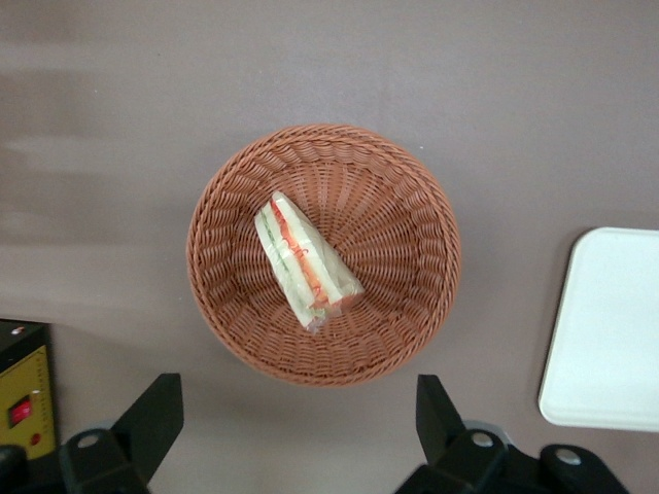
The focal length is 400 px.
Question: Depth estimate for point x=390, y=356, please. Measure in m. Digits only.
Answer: 0.459

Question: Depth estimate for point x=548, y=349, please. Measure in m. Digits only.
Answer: 0.508

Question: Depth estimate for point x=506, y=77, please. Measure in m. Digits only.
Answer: 0.429

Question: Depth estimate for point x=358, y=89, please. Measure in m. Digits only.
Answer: 0.434

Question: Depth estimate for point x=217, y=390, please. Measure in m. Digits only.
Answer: 0.533

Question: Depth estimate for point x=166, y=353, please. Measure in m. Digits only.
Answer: 0.520

